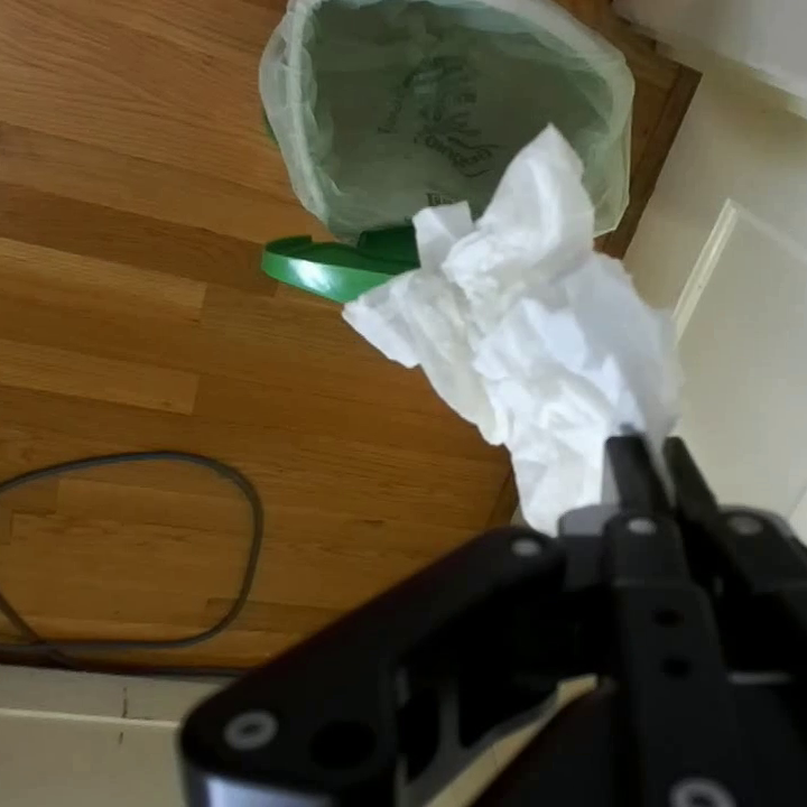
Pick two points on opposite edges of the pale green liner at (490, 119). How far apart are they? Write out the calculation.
Real size ≈ 28.9 cm
Edges: (268, 119), (630, 119)
Apparent size = 630 - 268 = 362 px
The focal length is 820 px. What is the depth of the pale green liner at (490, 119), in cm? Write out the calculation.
Depth = focal length × real size / apparent size = 820 × 28.9 / 362 = 65.5 cm
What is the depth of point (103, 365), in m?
0.908
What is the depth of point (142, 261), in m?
0.853
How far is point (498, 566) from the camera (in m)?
0.114
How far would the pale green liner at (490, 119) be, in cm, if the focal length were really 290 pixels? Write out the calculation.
Depth = focal length × real size / apparent size = 290 × 28.9 / 362 = 23.2 cm
